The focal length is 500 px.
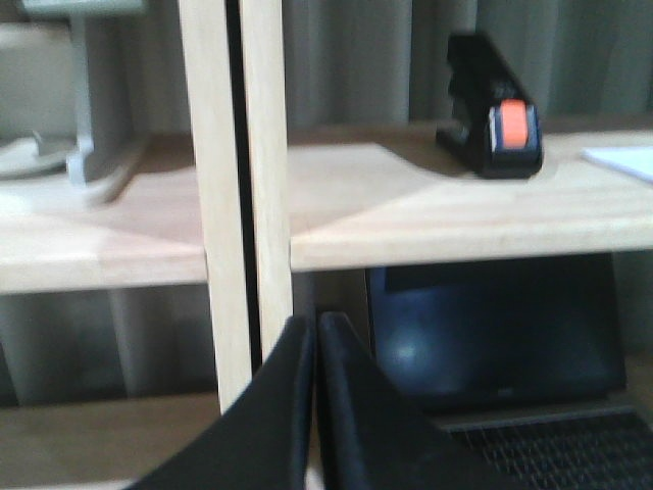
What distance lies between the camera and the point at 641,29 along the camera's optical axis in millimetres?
613

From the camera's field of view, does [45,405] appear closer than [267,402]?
No

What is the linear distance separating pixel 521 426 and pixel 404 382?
0.131m

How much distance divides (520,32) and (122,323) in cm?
60.1

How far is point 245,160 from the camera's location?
23.6cm

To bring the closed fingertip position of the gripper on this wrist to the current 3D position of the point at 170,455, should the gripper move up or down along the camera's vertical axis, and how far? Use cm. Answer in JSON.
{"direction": "down", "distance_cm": 21.3}

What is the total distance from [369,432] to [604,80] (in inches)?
27.71

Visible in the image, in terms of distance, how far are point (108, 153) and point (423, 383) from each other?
1.361 feet

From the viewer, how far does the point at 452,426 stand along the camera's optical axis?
0.553 meters

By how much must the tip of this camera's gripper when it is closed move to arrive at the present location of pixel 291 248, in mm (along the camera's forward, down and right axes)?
(132, -17, -11)

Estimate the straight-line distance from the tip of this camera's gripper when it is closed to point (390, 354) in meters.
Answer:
0.464

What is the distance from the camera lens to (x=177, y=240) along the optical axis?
26.6 cm

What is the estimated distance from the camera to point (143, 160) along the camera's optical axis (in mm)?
425

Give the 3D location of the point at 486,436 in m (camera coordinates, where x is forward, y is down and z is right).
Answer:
(0.538, 0.228, 0.186)

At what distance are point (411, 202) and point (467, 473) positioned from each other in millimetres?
259

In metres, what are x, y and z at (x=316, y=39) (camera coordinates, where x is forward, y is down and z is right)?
(0.596, -0.217, 0.006)

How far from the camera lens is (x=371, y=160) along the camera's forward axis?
408mm

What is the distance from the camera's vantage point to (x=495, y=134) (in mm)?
349

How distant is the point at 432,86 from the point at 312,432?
1.992 feet

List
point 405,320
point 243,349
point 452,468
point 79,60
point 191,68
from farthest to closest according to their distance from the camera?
point 405,320, point 79,60, point 243,349, point 191,68, point 452,468

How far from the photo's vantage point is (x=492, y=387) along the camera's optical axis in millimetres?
580

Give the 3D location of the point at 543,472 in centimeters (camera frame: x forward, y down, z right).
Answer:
(49.1, 24.3, 22.5)

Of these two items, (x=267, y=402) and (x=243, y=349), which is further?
(x=243, y=349)

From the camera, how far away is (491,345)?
1.921 ft

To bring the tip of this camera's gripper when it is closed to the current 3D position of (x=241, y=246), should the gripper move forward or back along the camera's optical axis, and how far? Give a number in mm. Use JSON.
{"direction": "forward", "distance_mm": 121}

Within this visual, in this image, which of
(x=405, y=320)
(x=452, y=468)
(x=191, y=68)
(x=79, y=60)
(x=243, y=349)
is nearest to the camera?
(x=452, y=468)

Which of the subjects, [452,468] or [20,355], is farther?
[20,355]
